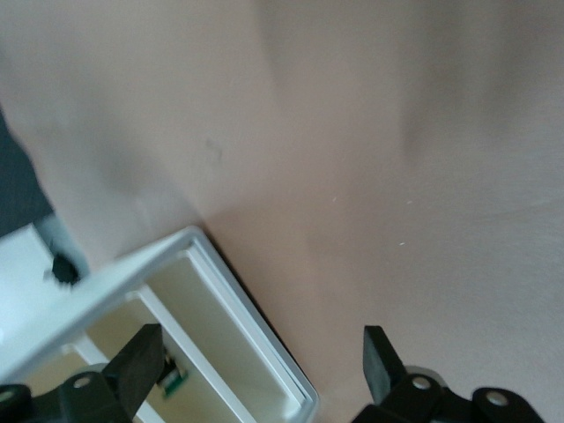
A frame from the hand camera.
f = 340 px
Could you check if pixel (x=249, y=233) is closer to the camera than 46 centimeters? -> yes
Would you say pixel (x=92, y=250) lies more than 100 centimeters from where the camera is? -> no
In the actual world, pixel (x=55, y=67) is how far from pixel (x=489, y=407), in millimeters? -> Approximately 503 millimeters.
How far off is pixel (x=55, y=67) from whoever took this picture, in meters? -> About 0.400 meters from the camera.
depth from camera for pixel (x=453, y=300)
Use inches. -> About 9.8 inches.
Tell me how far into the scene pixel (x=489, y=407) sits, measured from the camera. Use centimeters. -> Maybe 9.3 centimeters.
